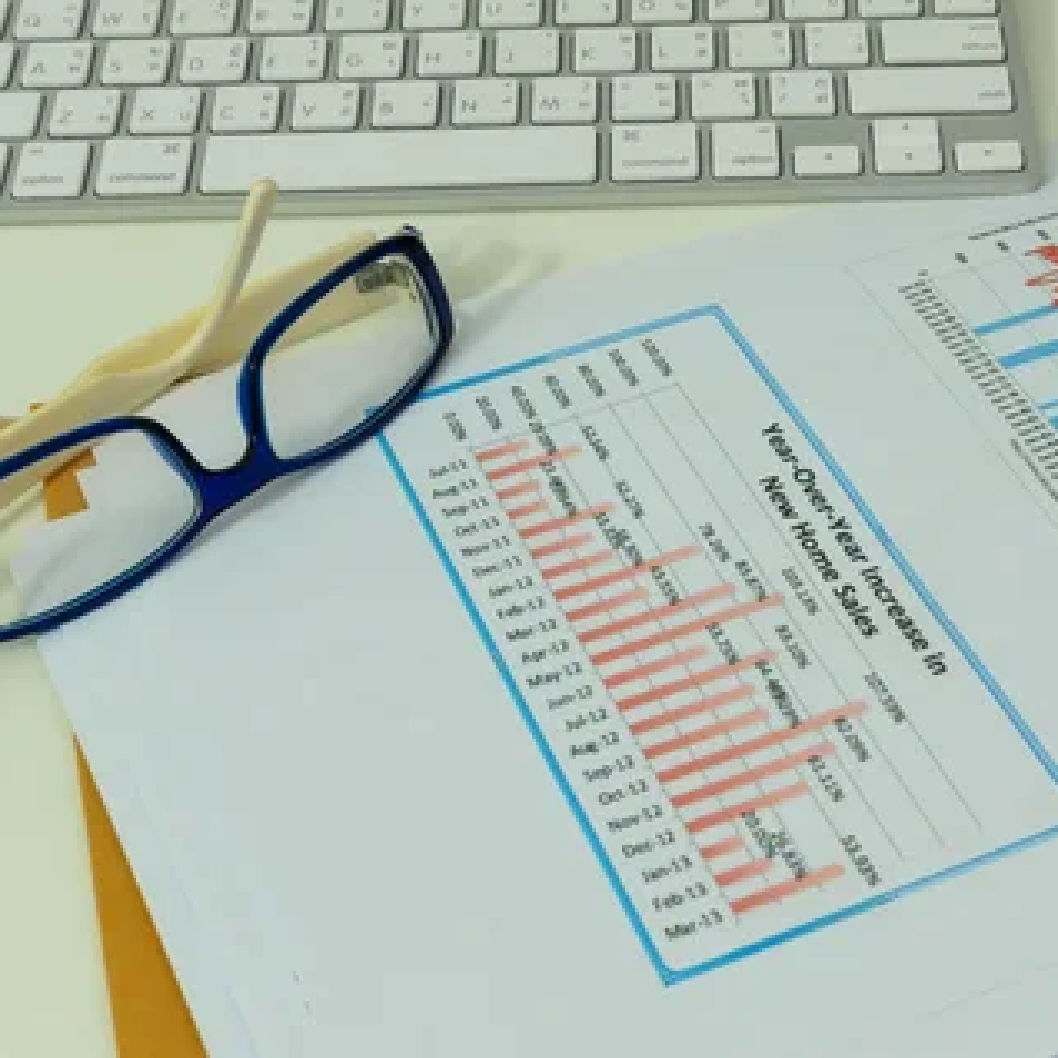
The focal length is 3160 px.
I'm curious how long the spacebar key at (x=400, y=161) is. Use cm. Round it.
Approx. 9 centimeters
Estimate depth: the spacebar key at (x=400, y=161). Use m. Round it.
Approx. 0.73 meters
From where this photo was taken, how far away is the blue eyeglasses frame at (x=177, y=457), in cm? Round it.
Approx. 64 centimeters
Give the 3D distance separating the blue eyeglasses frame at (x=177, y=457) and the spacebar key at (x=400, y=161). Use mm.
Approx. 116 millimeters
